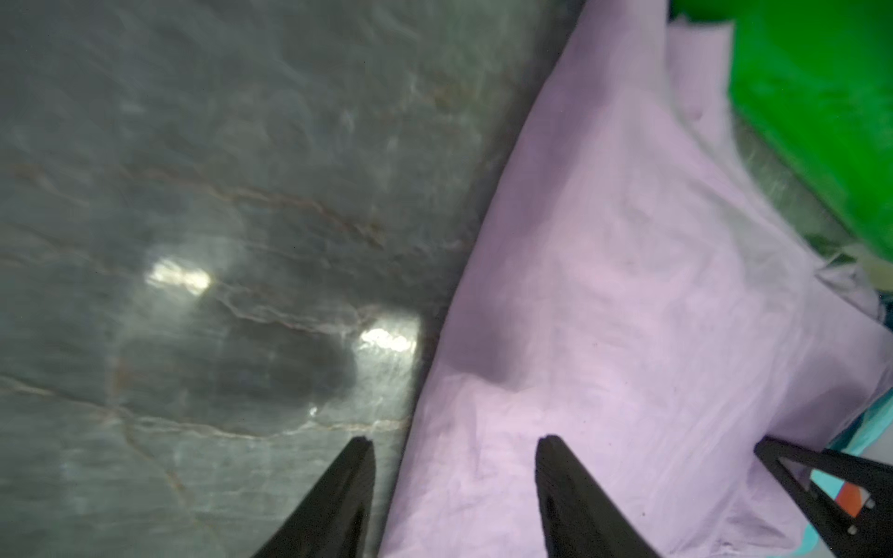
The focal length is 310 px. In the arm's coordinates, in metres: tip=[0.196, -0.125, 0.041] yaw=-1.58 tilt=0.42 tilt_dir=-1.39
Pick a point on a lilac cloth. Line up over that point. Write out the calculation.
Lilac cloth: at (649, 332)
Where the gripper would land: (420, 393)
Offset right in the picture ≈ 0.096 m
Offset up in the picture ≈ 0.012 m
Picture right, in the arm's axes = (cos(yaw), sin(yaw)) = (cos(-1.58), sin(-1.58)) = (-0.009, -1.000)
Picture up, in the arm's axes = (-sin(yaw), cos(yaw)) = (1.000, -0.009)
Move = offset right × picture right + offset up × picture up = 0.096 × (-0.009, -1.000) + 0.012 × (1.000, -0.009) = (0.011, -0.096) m
Target = tip + move = (0.196, -0.125) + (0.011, -0.096) = (0.207, -0.221) m
Length of the move = √(0.011² + (-0.096)²) = 0.097 m
Lined up before the move (within 0.02 m)? 0.097 ≥ 0.02, so no
